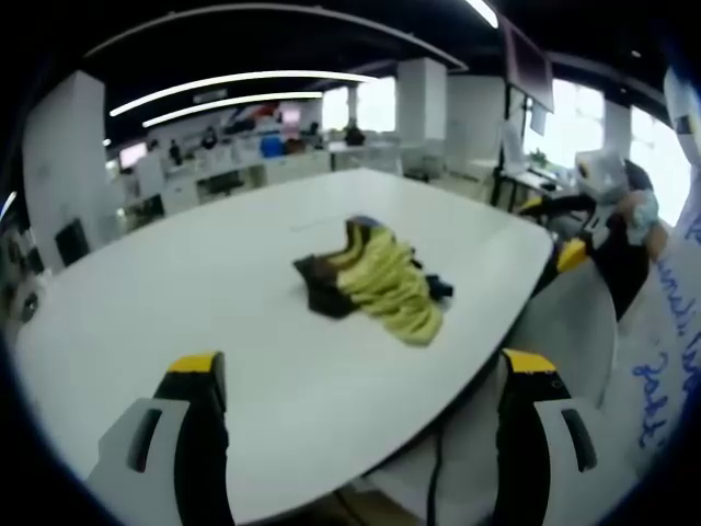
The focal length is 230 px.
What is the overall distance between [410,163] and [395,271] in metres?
3.38

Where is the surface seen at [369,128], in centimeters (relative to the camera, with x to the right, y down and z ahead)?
(23.4, -306.6, 495.3)

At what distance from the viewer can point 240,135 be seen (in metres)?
4.60

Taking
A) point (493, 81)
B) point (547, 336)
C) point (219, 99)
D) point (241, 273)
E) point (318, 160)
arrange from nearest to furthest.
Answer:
point (547, 336) → point (241, 273) → point (318, 160) → point (493, 81) → point (219, 99)

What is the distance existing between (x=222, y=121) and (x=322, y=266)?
6.32 meters

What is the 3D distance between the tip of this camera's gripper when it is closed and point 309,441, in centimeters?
18.0

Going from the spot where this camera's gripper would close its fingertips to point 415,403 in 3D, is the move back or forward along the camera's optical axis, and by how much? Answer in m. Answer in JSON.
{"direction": "forward", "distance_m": 0.116}

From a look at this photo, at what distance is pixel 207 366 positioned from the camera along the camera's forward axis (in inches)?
2.68

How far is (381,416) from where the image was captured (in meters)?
0.23

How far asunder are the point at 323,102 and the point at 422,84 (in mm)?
3121

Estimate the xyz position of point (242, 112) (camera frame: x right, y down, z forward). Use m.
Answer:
(-3.003, -3.726, 4.570)

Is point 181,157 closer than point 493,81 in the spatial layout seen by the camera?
No

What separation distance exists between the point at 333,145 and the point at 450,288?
3132mm

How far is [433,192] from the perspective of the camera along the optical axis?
1.00 meters

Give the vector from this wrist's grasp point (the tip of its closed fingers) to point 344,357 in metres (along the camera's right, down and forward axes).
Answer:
(-0.019, 0.088, 0.180)

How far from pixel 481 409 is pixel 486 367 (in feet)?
0.26

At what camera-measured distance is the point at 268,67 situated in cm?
348.7

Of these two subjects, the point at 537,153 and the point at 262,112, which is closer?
the point at 537,153

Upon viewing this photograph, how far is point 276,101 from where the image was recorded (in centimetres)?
481.2

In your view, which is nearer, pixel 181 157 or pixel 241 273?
pixel 241 273

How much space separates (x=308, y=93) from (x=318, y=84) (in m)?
0.36

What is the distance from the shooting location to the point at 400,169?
2.64m

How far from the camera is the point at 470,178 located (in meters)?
4.23

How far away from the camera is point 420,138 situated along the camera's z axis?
150.39 inches

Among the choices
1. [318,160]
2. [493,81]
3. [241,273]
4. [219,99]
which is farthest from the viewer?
[219,99]

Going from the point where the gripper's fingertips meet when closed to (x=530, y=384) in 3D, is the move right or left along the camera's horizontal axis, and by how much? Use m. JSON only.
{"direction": "right", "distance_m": 0.067}

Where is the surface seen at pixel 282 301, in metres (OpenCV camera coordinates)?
(-0.140, 0.079, 0.400)
